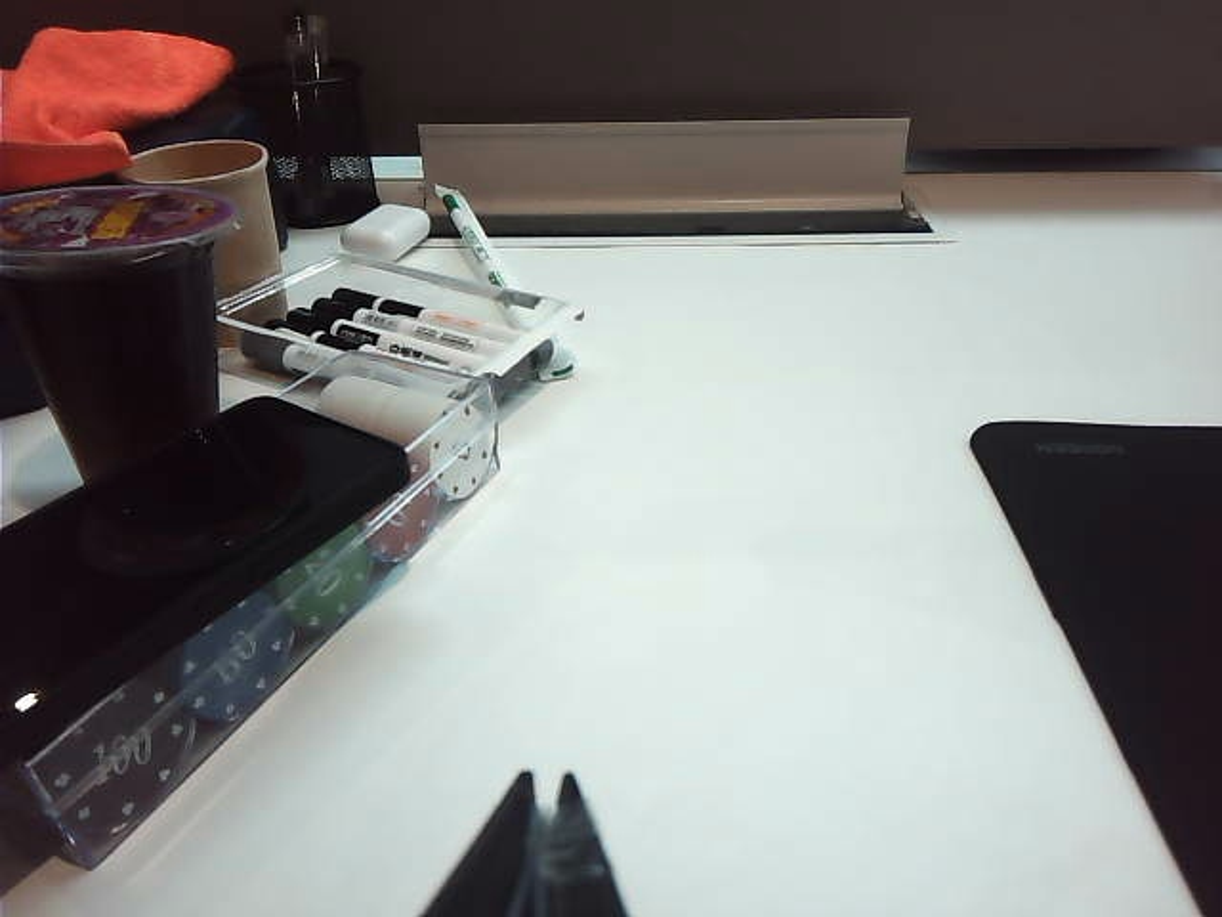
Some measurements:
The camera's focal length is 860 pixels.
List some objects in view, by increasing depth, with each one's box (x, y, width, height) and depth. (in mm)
1. poker chip: [32, 676, 165, 180]; 218 mm
2. black smartphone: [0, 397, 409, 371]; 233 mm
3. poker chip: [181, 590, 113, 132]; 251 mm
4. poker chip: [273, 525, 99, 105]; 280 mm
5. dark sealed plastic cup: [0, 185, 235, 296]; 281 mm
6. poker chip: [367, 483, 74, 81]; 311 mm
7. black tablet: [972, 422, 250, 491]; 325 mm
8. poker chip: [430, 405, 66, 96]; 341 mm
9. white green pen: [433, 183, 144, 199]; 439 mm
10. brown paper cup: [118, 139, 166, 184]; 460 mm
11. orange cloth: [0, 27, 233, 164]; 462 mm
12. black mesh pen holder: [235, 61, 143, 166]; 612 mm

